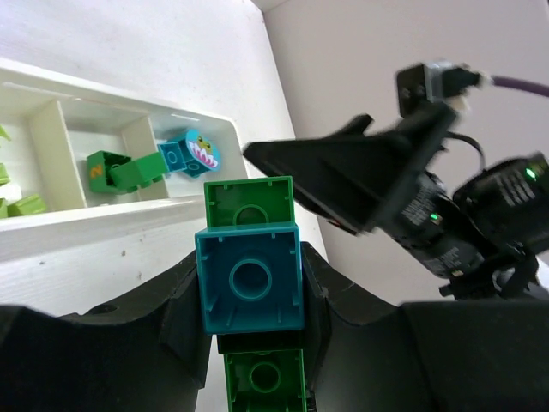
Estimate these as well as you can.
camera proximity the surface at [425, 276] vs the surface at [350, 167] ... surface at [350, 167]
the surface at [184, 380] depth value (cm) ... 8
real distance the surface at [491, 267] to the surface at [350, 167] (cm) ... 16
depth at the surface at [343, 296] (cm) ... 8
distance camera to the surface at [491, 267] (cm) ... 27
